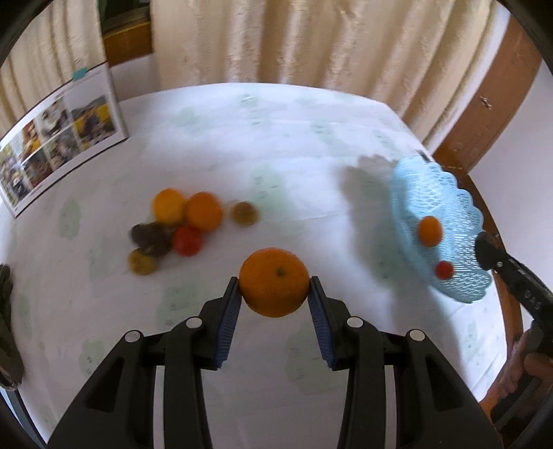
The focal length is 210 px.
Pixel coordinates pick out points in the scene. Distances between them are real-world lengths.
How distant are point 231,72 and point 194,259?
49.1 cm

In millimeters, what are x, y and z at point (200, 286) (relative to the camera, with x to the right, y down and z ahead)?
(-68, 54, 182)

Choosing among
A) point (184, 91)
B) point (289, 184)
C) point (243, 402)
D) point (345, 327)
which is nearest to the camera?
point (345, 327)

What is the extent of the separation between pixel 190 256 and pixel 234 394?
0.448ft

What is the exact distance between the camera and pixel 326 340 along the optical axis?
0.244 feet

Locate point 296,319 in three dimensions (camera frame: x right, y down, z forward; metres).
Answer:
(0.020, 0.084, 0.179)

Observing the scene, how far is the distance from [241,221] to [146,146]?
200 millimetres

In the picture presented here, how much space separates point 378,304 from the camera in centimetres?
19.4

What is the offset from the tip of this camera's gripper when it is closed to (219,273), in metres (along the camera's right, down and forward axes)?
(-0.051, 0.008, 0.060)

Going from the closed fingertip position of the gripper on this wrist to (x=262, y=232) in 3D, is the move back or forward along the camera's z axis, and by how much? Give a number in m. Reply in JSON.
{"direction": "forward", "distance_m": 0.087}

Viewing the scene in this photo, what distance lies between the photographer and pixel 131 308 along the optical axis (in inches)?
6.23

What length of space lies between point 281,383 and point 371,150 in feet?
1.163

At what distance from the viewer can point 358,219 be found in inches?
9.55

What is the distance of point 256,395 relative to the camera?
0.462 ft

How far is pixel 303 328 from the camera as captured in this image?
0.176 m

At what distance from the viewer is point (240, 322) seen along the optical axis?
172 millimetres

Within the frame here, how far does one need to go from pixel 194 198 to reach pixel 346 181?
194mm

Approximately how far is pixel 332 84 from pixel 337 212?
0.517m

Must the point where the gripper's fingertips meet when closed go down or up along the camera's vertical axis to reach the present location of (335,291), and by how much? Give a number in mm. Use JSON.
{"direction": "down", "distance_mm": 28}

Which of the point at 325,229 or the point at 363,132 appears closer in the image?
the point at 325,229

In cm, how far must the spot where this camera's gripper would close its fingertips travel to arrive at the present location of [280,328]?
7.0

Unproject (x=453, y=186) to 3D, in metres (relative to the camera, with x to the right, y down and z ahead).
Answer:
(0.291, -0.068, 0.249)

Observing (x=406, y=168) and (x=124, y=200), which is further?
(x=406, y=168)

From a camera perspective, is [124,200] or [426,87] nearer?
[124,200]

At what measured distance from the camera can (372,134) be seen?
1.138ft

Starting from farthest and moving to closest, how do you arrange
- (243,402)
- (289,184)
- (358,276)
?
(289,184) > (358,276) > (243,402)

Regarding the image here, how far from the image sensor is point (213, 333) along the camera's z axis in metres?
0.071
